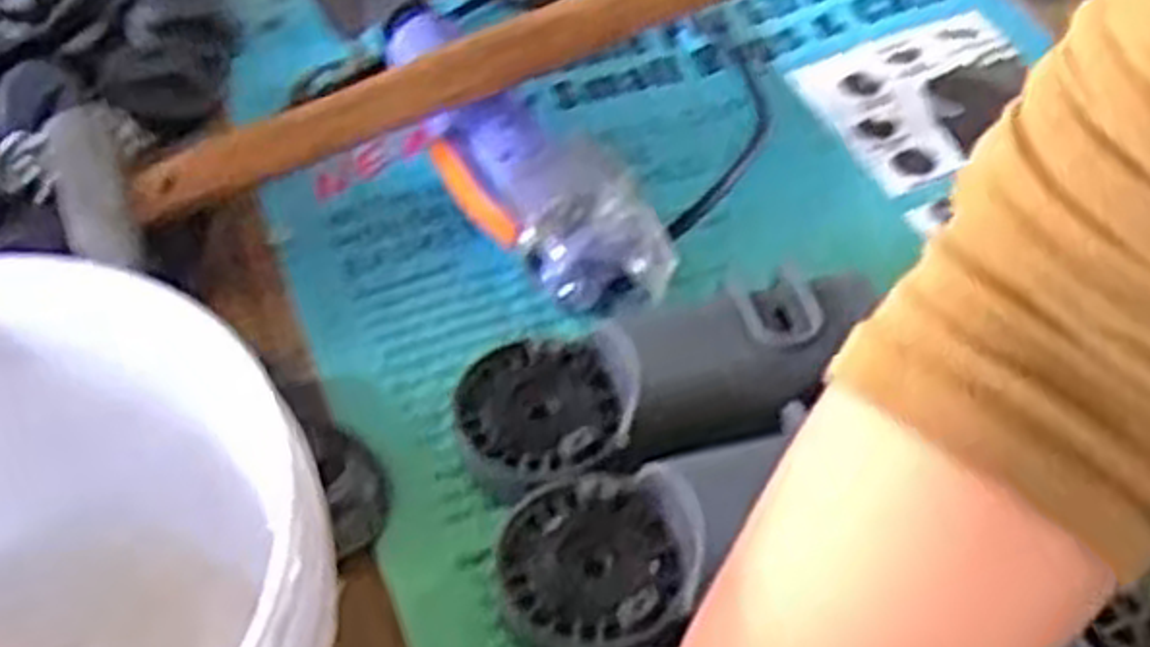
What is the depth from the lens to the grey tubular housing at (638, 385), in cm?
50.8
